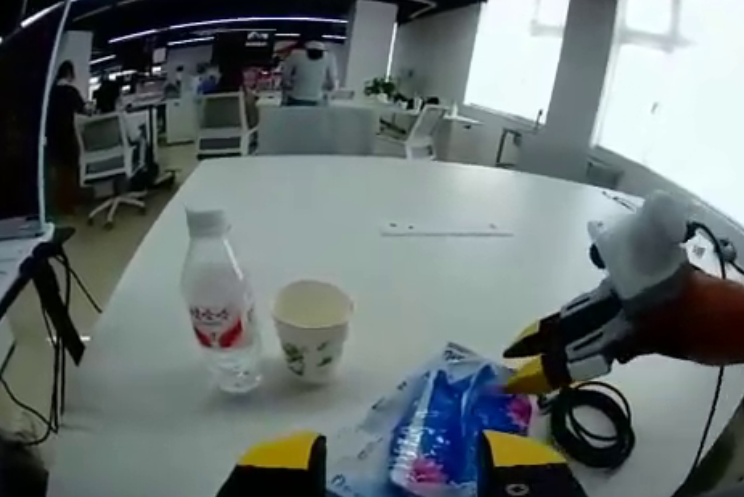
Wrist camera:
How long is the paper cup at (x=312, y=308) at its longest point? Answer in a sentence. The real-world length of the paper cup at (x=312, y=308) comes to approximately 0.089 m.
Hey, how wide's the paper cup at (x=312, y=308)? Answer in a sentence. A gripper closing on the paper cup at (x=312, y=308) needs an opening of about 0.061 m.
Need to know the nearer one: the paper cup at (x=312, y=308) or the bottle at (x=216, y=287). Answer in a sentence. Between the paper cup at (x=312, y=308) and the bottle at (x=216, y=287), the one closer to the camera is the bottle.
